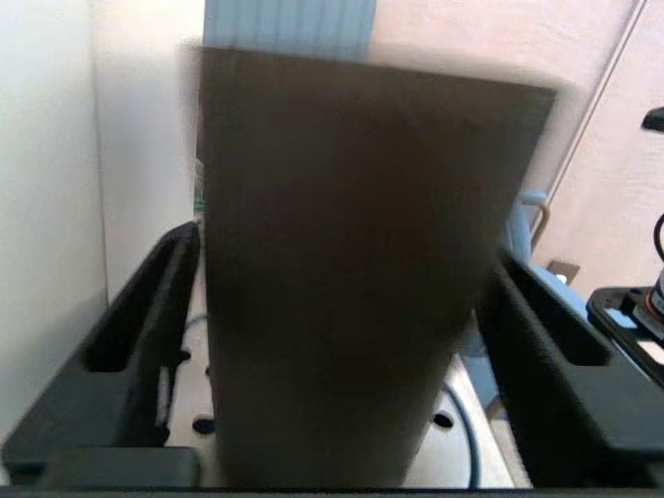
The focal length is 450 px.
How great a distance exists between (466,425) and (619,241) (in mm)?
1393

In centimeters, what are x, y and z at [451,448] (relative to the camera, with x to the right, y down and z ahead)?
(4.3, 7.3, 17.0)

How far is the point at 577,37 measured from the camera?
3.554 ft

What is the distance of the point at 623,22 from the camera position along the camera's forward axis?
1.08 meters

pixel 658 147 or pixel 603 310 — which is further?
pixel 658 147

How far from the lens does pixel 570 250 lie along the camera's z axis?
1.35 meters

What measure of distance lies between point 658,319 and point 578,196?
921 mm

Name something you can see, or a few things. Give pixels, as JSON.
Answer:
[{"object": "cup", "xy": [344, 277]}]

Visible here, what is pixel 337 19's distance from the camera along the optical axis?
2.927ft

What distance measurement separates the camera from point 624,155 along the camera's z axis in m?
1.23

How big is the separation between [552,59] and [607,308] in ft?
2.67

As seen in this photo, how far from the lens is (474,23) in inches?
41.06

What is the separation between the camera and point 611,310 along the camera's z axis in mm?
491

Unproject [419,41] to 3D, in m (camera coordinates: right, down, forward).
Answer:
(0.195, -0.468, 1.050)

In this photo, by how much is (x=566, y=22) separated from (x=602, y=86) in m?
0.19

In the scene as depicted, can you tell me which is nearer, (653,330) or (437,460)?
(437,460)

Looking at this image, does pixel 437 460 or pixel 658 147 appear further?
pixel 658 147

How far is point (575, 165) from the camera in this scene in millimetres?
1234
